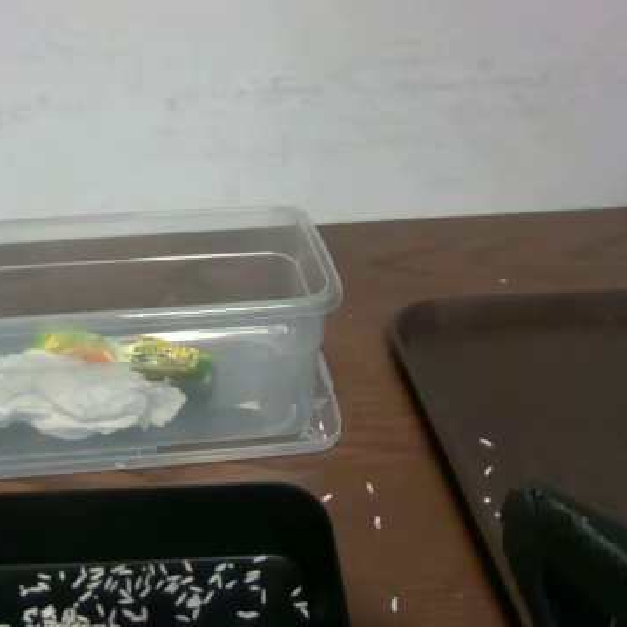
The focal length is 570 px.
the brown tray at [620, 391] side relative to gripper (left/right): right
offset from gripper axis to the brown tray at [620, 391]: right: 24.3 cm and down: 13.1 cm
